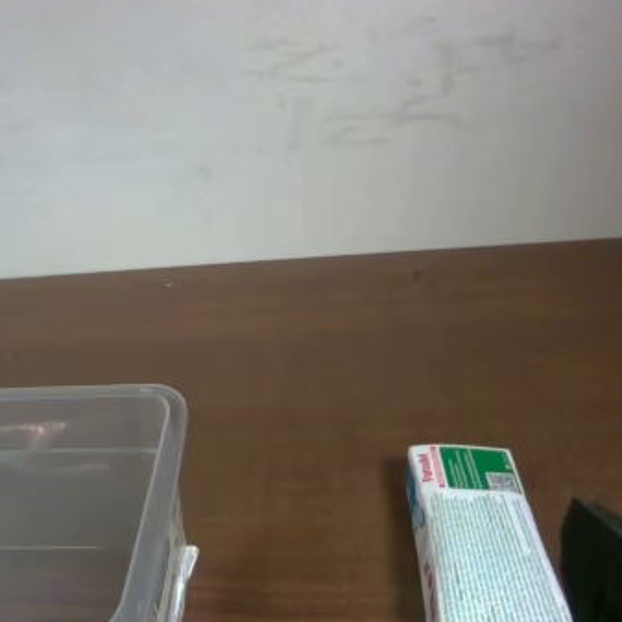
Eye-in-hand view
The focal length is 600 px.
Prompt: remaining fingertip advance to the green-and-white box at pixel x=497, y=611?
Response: 9 centimeters.

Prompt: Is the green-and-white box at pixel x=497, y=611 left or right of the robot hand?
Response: Right.

